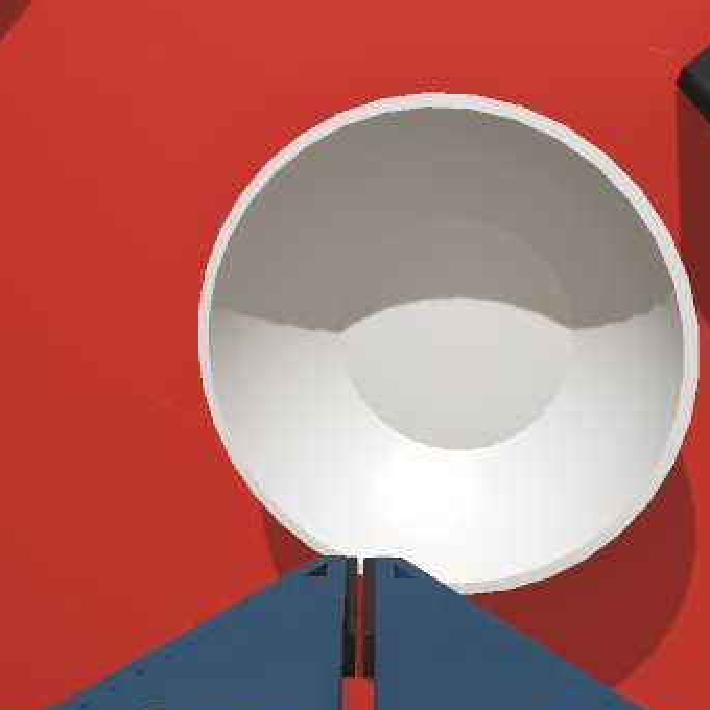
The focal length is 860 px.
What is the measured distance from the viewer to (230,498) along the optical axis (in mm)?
268

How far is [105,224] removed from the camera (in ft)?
0.862

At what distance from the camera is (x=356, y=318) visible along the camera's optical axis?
0.240m

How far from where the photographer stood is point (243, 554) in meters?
0.271

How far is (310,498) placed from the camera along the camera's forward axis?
0.756 feet

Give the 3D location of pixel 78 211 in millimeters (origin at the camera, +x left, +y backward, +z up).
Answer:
(85, -265, 44)

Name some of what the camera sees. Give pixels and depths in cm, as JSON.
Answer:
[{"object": "bowl", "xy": [450, 341], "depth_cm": 23.3}]

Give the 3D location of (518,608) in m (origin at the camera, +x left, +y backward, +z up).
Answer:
(-0.047, -0.246, -0.073)

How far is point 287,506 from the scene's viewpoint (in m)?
0.226

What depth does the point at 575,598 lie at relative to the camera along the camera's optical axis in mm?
240

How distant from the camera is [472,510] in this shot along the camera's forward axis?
0.229 meters
